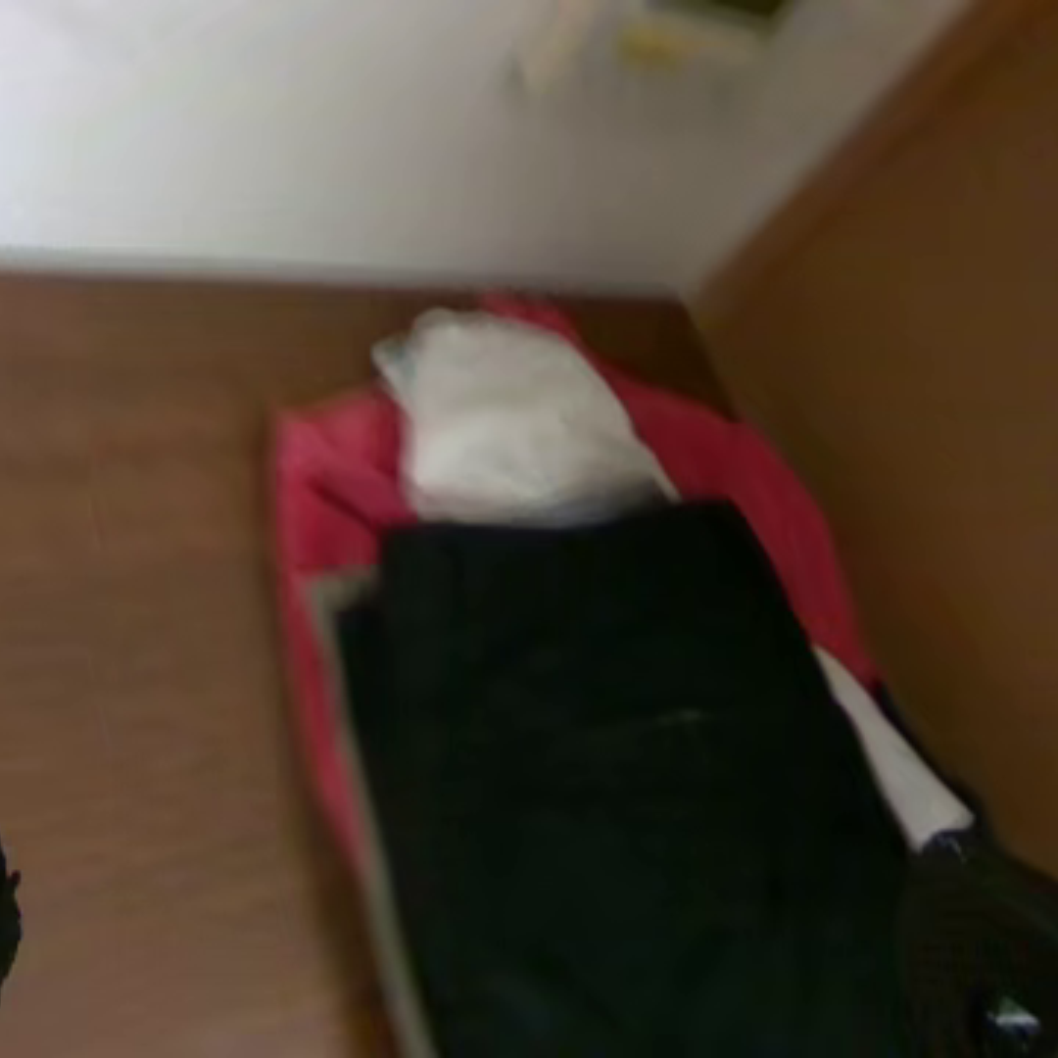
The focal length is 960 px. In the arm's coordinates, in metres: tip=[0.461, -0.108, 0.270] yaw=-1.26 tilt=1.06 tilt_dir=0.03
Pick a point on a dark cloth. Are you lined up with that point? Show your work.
Dark cloth: pixel (645, 841)
Where the gripper would land if lowered vertically: (73, 1047)
Gap right in the image ≈ 0.192 m
Gap up in the image ≈ 0.076 m
Image right, in the arm's axes = (cos(yaw), sin(yaw)) = (cos(-1.26), sin(-1.26)) = (0.306, -0.952)
Image up, in the arm's axes = (-sin(yaw), cos(yaw)) = (0.952, 0.306)
Move = gap right × image right + gap up × image up = 0.192 × (0.306, -0.952) + 0.076 × (0.952, 0.306) = (0.131, -0.160) m
Goal = tip + move = (0.461, -0.108) + (0.131, -0.160) = (0.592, -0.268) m
Length of the move = √(0.131² + (-0.160)²) = 0.207 m
Lined up (within 0.02 m)? 0.207 ≥ 0.02, so no
